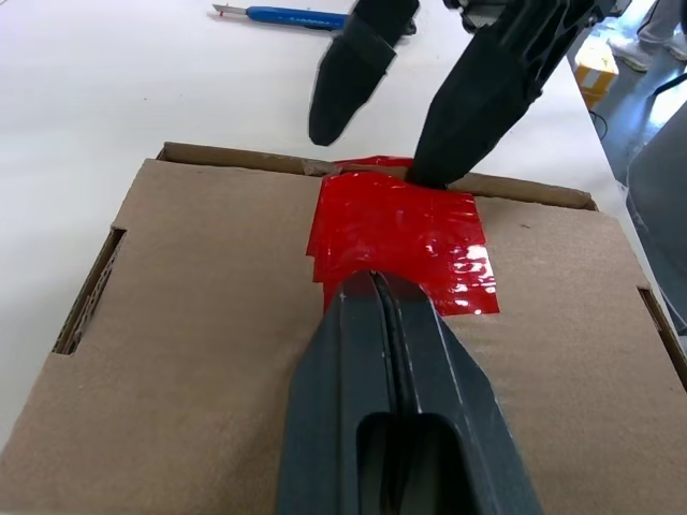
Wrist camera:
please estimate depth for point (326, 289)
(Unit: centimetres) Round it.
11 centimetres

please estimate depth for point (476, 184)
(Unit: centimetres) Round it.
14 centimetres

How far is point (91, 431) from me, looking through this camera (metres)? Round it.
0.08 metres

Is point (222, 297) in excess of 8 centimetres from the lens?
Yes

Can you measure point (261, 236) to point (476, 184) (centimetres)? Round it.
7 centimetres

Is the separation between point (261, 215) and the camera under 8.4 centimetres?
No

